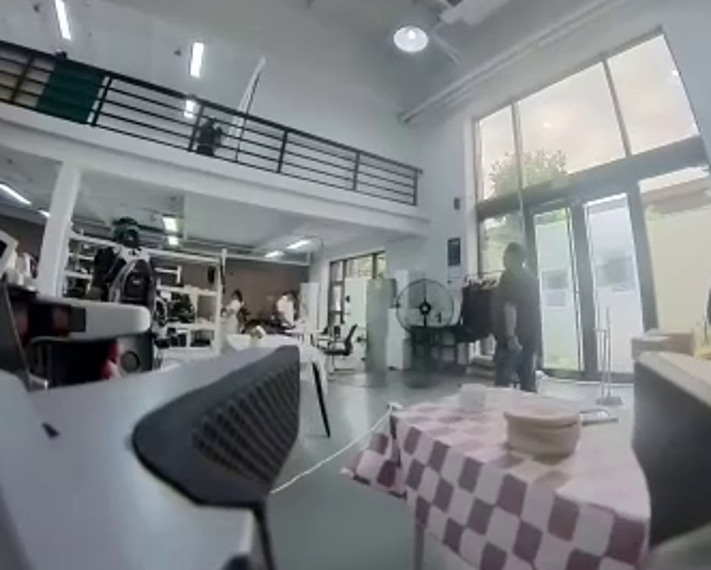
Q1. Estimate the distance from the camera to the spot at pixel (401,43). Give it in cm. Roughly is fine. Don't use digits.
A1. Three hundred ninety-six centimetres

Q2. Estimate the distance from the camera to the spot at pixel (294,65). Give it in cm. Roughly is fine. Don't use digits.
A2. Four hundred ninety centimetres

Q3. Estimate the distance from the camera to the spot at pixel (309,217). Give it in cm. Roughly is fine. Don't use digits.
A3. Five hundred four centimetres

Q4. Estimate the distance from the camera to the spot at pixel (341,215). Give it in cm. Roughly is fine. Don't use digits.
A4. Five hundred nine centimetres

Q5. Estimate the distance from the camera to the spot at pixel (493,5). Give it in cm. Roughly is fine. Don't use digits.
A5. Three hundred five centimetres

Q6. Estimate the distance from the camera to the spot at pixel (401,253). Give it in cm. Roughly is fine. Don't use digits.
A6. Six hundred forty-nine centimetres

Q7. In the actual world, the spot at pixel (309,217) is how far from the spot at pixel (397,58)? Give it in cm. Roughly is fine. Don't use digits.
A7. Three hundred sixty-four centimetres

Q8. Distance, the spot at pixel (493,5) to the spot at pixel (401,253)? Give it in cm. Roughly is fine. Don't use digits.
A8. Four hundred seventy-five centimetres

